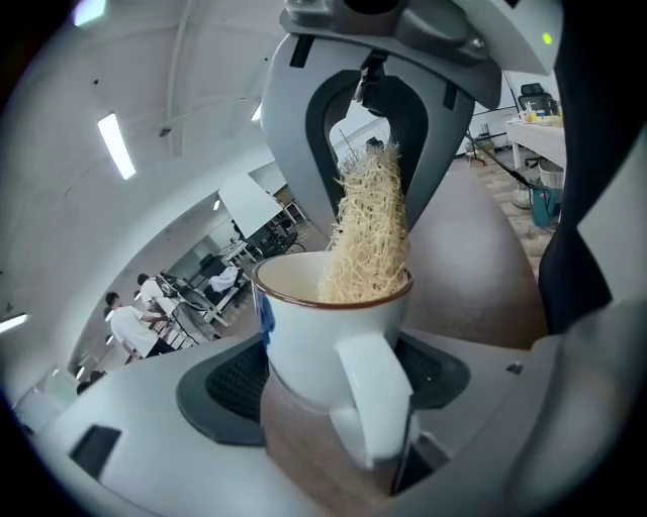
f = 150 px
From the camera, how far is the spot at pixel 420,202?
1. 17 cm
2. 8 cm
2. 8 cm
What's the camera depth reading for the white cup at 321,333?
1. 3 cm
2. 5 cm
2. 5 cm
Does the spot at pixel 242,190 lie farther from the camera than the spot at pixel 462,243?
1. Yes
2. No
1. Yes
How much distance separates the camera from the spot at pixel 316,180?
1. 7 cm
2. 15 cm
1. 7 cm
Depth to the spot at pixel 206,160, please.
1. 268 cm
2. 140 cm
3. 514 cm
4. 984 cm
1. 268 cm
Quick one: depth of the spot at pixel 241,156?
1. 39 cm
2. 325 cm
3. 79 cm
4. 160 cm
2. 325 cm
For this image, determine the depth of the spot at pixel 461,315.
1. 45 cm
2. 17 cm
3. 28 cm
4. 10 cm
2. 17 cm
